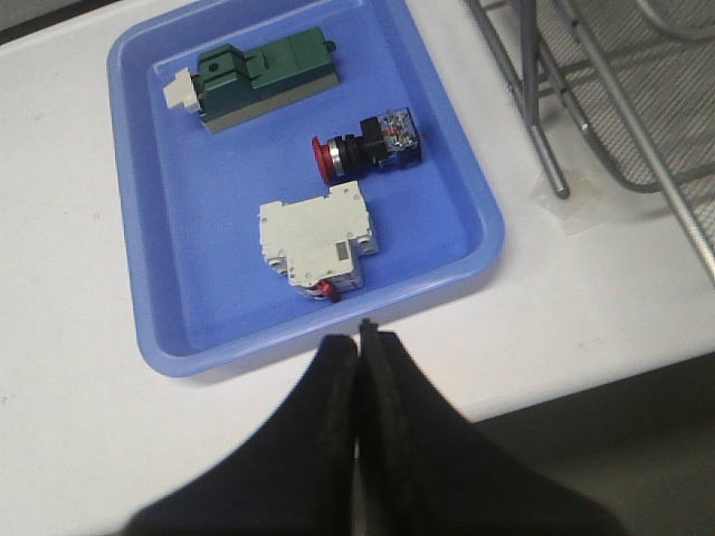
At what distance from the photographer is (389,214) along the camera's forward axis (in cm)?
40.1

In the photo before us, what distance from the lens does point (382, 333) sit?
0.380 ft

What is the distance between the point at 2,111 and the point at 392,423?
0.593m

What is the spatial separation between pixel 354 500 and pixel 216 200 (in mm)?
366

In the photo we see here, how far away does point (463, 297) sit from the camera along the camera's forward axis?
36.9 centimetres

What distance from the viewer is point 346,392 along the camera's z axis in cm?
9.4

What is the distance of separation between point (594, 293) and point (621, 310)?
1.9cm

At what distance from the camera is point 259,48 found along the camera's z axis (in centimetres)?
45.0

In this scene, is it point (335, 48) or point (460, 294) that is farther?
point (335, 48)

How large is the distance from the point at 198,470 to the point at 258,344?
0.310 feet

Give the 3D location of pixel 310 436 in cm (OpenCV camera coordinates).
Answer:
(-0.7, 2.7, 7.7)

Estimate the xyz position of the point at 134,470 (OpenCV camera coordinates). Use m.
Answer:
(-0.152, 0.154, 0.374)

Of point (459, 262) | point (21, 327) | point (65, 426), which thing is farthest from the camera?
point (21, 327)

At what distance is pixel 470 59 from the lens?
44.5 centimetres

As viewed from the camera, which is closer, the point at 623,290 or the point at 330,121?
the point at 623,290

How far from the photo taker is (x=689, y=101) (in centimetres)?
38.0

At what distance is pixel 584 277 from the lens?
1.173ft

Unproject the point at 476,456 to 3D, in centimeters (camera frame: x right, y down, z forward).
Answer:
(1.5, 2.7, 7.0)

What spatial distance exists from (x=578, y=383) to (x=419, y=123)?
0.217 metres

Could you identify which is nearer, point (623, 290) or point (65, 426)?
point (623, 290)

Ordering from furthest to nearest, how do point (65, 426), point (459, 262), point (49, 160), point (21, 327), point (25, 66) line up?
point (25, 66), point (49, 160), point (21, 327), point (65, 426), point (459, 262)

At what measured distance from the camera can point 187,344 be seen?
391 millimetres

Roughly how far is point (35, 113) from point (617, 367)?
538mm
